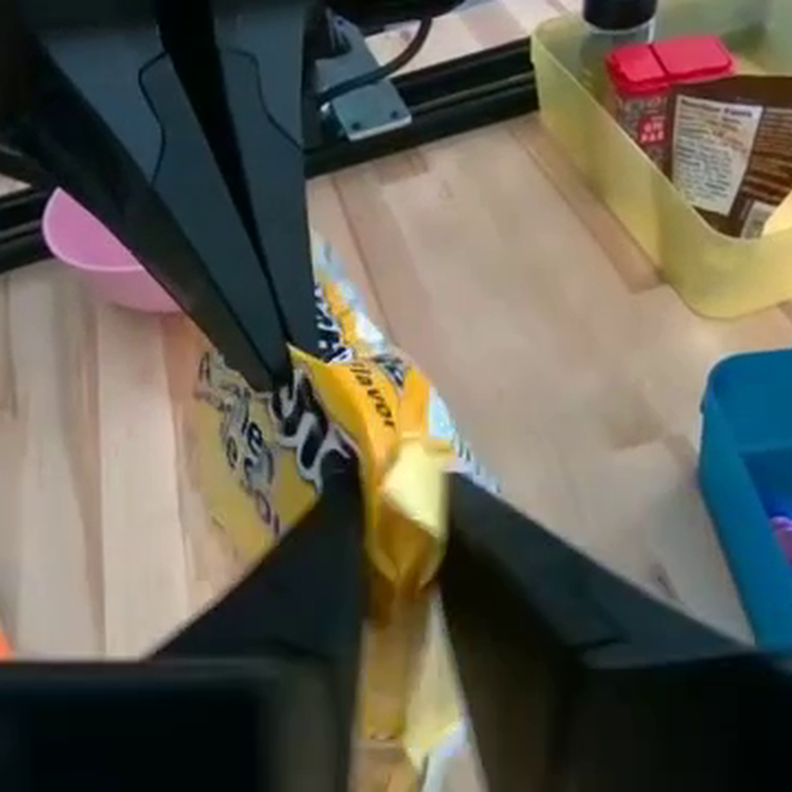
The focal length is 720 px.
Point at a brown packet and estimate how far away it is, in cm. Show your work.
Position in the image: (753, 122)
Opposite edges: (756, 237), (762, 76)
Size in pixels = sqrt((762 - 756)^2 + (237 - 76)^2) = 161 px
Actual size ≈ 8.3 cm
Depth = focal length * actual size / size in pixels = 720 * 8.3 / 161 = 37.1 cm
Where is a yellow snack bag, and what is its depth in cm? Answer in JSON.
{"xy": [357, 410], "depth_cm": 10.3}
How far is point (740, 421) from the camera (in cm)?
33.3
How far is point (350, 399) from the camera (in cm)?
10.4
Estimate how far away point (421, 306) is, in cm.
44.8
